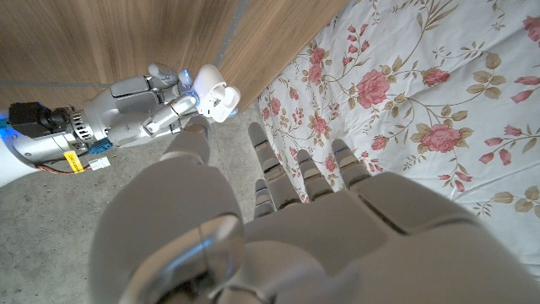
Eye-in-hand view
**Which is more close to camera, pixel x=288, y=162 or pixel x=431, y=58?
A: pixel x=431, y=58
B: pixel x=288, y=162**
A

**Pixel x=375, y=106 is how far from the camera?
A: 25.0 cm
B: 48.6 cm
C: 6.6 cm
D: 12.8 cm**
B

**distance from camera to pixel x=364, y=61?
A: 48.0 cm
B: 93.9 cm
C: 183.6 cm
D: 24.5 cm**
A

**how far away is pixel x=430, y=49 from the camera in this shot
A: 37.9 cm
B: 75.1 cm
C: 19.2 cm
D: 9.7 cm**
A

